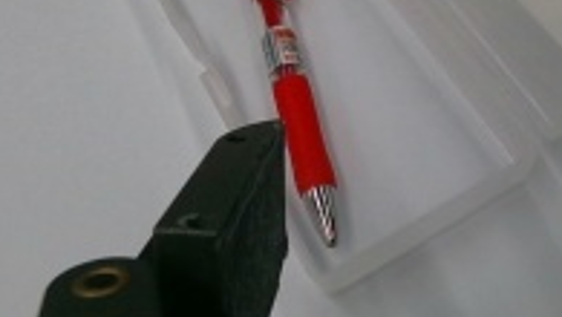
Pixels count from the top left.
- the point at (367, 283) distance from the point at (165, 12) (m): 0.117
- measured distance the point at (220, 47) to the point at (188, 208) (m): 0.147
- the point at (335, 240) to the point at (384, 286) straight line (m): 0.019
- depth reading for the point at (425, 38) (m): 0.202
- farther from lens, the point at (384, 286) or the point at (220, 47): point at (220, 47)
